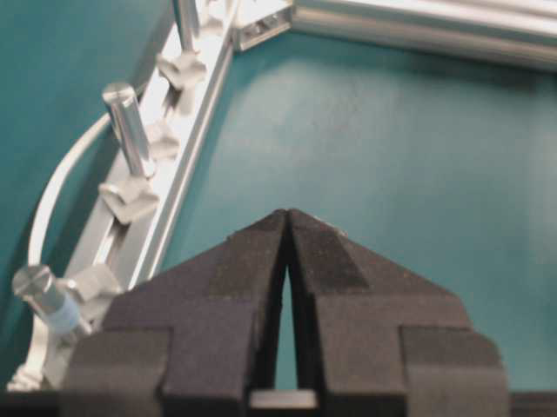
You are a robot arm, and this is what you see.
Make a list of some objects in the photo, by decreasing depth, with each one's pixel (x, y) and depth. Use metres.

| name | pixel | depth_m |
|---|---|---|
| aluminum rail | [514, 32] | 0.322 |
| white plastic clip | [211, 16] | 0.307 |
| white plastic clip | [184, 72] | 0.288 |
| white cable | [47, 202] | 0.278 |
| silver metal peg | [185, 11] | 0.276 |
| white plastic clip | [164, 143] | 0.265 |
| white plastic clip | [131, 199] | 0.248 |
| silver metal peg | [120, 100] | 0.214 |

